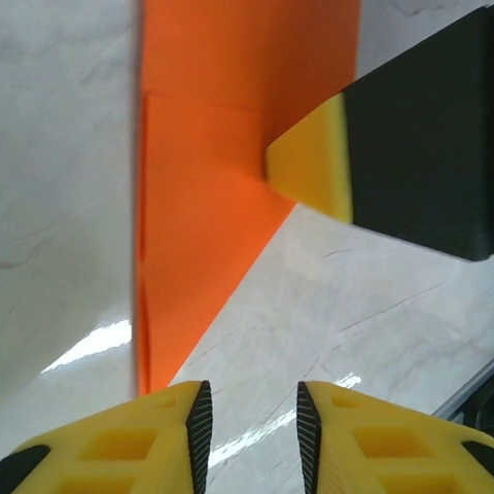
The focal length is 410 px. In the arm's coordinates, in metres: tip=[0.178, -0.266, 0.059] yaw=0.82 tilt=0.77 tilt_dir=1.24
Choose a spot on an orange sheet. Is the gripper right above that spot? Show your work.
Orange sheet: pixel (237, 69)
Going straight down, the gripper lands at: (158, 344)
Gap right in the picture ~ 0.029 m
Gap up in the picture ~ 0.085 m
Picture right, in the arm's axes = (cos(yaw), sin(yaw)) = (cos(0.82), sin(0.82)) = (0.682, 0.731)
Picture up, in the arm's axes = (-sin(yaw), cos(yaw)) = (-0.731, 0.682)
Move = gap right * picture right + gap up * picture up = 0.029 * (0.682, 0.731) + 0.085 * (-0.731, 0.682) = (-0.042, 0.079) m
Target = tip + move = (0.178, -0.266) + (-0.042, 0.079) = (0.136, -0.187) m
Length of the move = sqrt((-0.042)**2 + 0.079**2) = 0.089 m
Lined up (within 0.02 m)? 0.089 >= 0.02, so no
